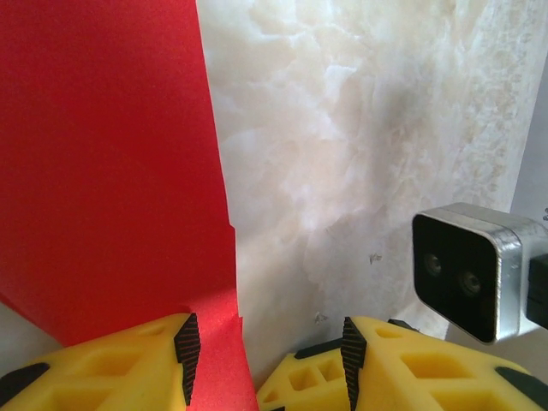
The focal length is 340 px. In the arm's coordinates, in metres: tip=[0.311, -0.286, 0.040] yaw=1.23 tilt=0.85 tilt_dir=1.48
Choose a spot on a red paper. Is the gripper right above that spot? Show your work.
Red paper: at (116, 233)
Spot straight below the gripper: (222, 304)
Gap right in the picture ≈ -0.030 m
Gap up in the picture ≈ 0.032 m
Picture right, in the arm's axes = (cos(yaw), sin(yaw)) = (cos(1.23), sin(1.23)) = (0.334, 0.942)
Picture up, in the arm's axes = (-sin(yaw), cos(yaw)) = (-0.942, 0.334)
Move = gap right × picture right + gap up × picture up = -0.030 × (0.334, 0.942) + 0.032 × (-0.942, 0.334) = (-0.040, -0.018) m
New position = tip + move = (0.311, -0.286) + (-0.040, -0.018) = (0.271, -0.304) m
Distance to move = √((-0.040)² + (-0.018)²) = 0.044 m
Lined up (within 0.02 m)? 0.044 ≥ 0.02, so no
